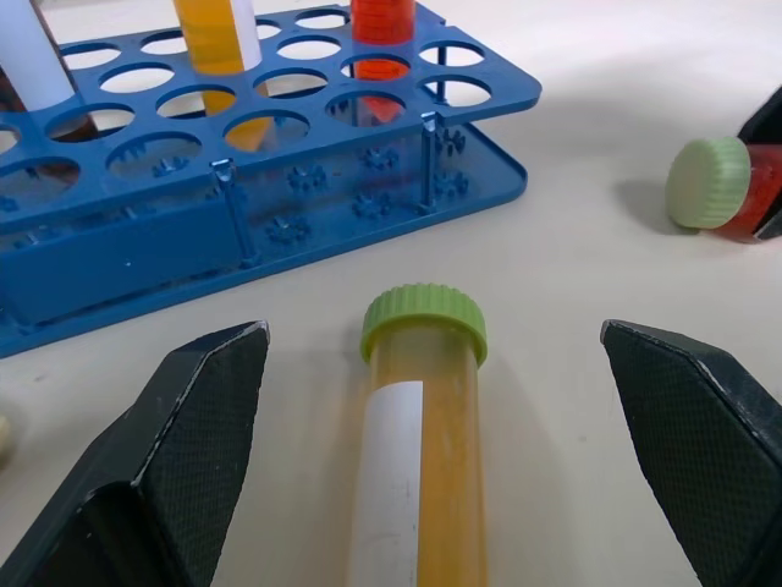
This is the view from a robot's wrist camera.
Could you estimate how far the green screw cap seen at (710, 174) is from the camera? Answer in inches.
About 6.8 in.
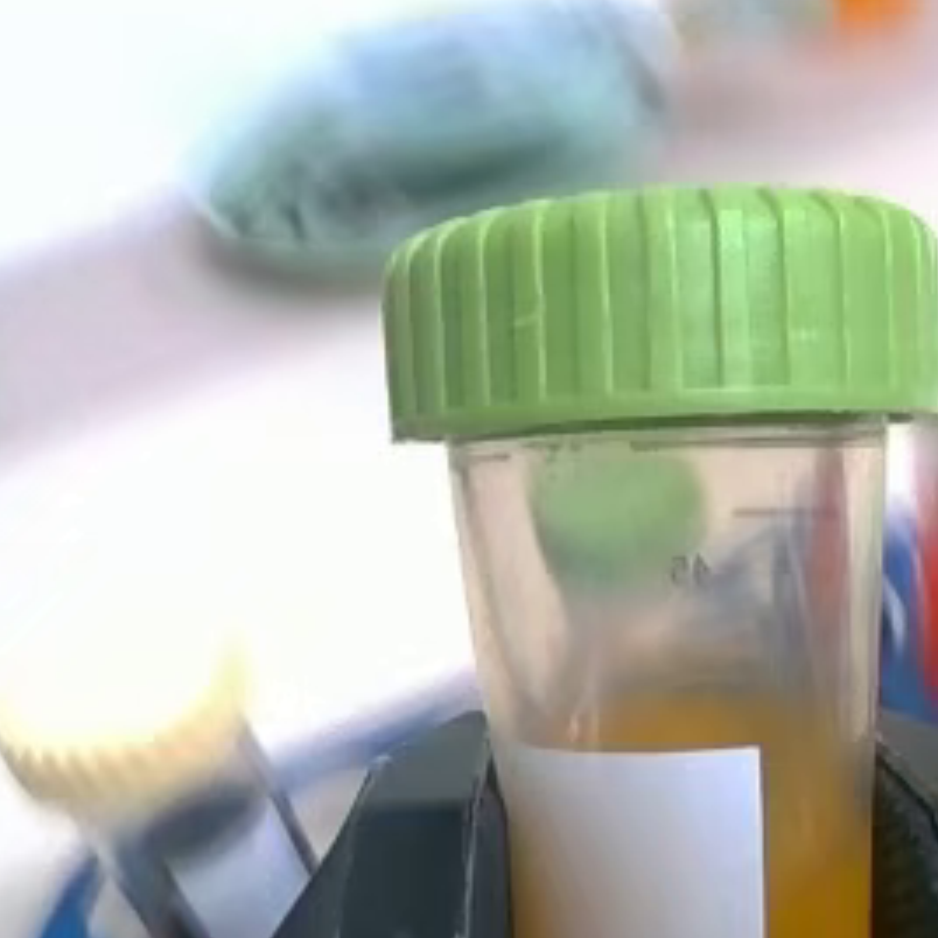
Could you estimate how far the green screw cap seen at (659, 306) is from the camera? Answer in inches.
About 2.8 in.
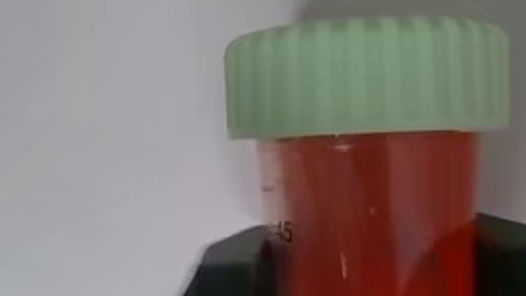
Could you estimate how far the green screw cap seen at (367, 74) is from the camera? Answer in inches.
About 3.2 in.
